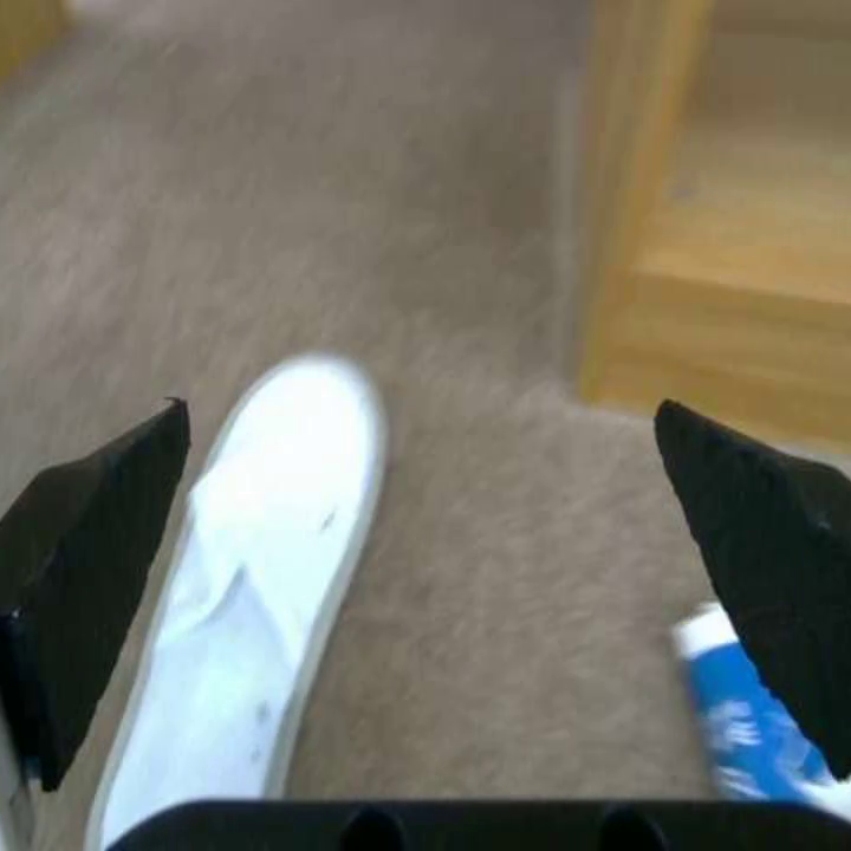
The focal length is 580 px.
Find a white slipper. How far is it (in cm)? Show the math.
Position in the image: (285, 492)
Opposite edges: (164, 587), (325, 640)
Apparent size = sqrt((325 - 164)^2 + (640 - 587)^2) = 169 px
Actual size: about 9.3 cm
Distance from the camera = focal length * actual size / apparent size = 580 * 9.3 / 169 = 31.9 cm
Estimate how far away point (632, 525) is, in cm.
35.6
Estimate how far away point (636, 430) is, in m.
0.394
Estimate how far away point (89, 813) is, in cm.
27.9
